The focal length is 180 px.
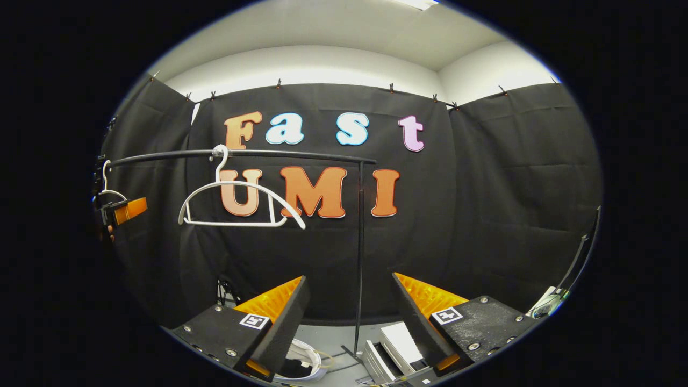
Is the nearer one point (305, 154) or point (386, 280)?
point (305, 154)

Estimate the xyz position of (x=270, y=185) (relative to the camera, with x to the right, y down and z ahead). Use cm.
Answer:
(-44.4, -8.1, 93.9)

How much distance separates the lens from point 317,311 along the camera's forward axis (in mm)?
1097

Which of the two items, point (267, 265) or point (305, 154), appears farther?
point (267, 265)

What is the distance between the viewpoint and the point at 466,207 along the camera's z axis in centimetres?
111.4

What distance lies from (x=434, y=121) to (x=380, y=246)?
1.135m

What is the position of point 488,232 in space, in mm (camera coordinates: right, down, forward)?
(1041, 290, 893)

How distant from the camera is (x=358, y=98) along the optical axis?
96.7 cm

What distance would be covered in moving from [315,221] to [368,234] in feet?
1.154

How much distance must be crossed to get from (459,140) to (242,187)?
1664 millimetres

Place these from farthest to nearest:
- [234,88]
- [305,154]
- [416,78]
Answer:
[416,78]
[234,88]
[305,154]

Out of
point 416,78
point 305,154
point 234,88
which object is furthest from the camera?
point 416,78

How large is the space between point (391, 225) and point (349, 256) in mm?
359

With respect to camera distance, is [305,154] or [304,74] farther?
[304,74]

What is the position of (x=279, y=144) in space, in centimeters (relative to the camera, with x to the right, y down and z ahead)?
(-40.2, -36.1, 94.2)

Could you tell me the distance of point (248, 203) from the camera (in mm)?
933

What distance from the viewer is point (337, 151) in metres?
0.973

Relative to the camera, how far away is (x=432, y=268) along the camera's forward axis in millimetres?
1170

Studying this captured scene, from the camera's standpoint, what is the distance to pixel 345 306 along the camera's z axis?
1.124m

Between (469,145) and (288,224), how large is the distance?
1492 millimetres

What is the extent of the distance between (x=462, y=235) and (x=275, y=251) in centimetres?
141.8

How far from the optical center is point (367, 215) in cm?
102.7

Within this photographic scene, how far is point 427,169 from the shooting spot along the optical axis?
1084 mm
